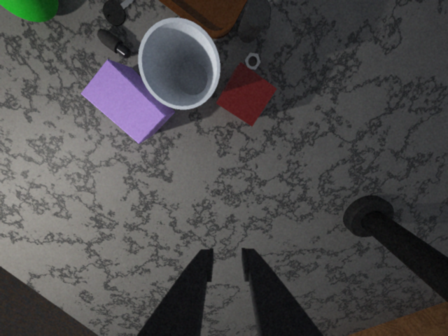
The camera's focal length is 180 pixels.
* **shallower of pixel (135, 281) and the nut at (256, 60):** the nut at (256, 60)
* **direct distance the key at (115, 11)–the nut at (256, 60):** 18.8 cm
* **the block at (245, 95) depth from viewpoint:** 22.3 cm
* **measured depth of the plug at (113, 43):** 22.6 cm
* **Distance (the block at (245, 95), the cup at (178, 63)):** 10.1 cm
